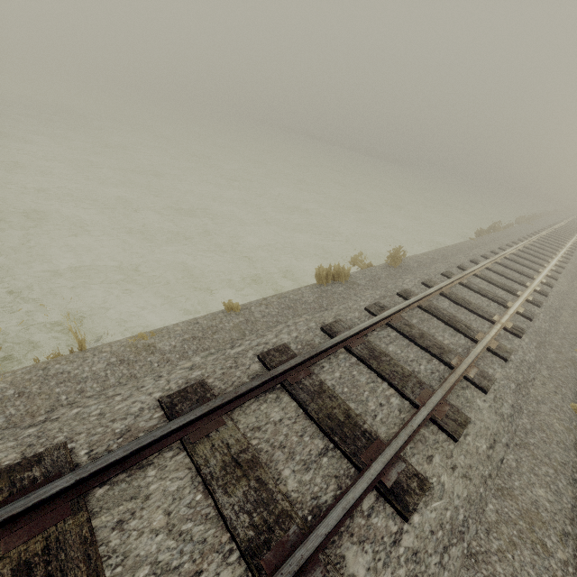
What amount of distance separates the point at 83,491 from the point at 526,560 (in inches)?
170

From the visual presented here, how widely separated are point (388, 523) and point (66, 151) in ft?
62.7

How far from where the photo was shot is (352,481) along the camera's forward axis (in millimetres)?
2973

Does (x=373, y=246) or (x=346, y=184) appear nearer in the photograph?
(x=373, y=246)

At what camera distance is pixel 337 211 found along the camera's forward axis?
58.0 feet

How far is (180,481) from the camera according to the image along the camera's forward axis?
2.69 metres

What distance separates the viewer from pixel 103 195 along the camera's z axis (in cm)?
1123

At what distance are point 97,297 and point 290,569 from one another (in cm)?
630

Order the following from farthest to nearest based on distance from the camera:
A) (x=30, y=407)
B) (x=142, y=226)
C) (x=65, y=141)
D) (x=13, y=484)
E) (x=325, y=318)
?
(x=65, y=141)
(x=142, y=226)
(x=325, y=318)
(x=30, y=407)
(x=13, y=484)

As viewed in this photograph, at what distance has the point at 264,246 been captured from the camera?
35.4 ft

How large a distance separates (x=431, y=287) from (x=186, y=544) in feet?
24.4

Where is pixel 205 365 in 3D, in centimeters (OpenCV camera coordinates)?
(-113, 105, 392)

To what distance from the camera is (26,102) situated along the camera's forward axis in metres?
21.9

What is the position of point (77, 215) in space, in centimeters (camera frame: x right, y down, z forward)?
(-683, -234, 932)

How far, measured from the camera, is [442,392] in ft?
13.6

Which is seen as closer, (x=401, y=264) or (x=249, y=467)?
(x=249, y=467)

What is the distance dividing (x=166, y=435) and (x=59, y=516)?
0.89m

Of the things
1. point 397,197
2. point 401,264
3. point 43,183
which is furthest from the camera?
point 397,197

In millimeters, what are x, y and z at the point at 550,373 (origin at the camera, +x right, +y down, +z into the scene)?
(5362, 1744, 5906)

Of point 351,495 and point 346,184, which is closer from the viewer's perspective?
point 351,495

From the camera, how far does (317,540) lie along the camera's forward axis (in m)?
2.36

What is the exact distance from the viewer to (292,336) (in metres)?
4.80
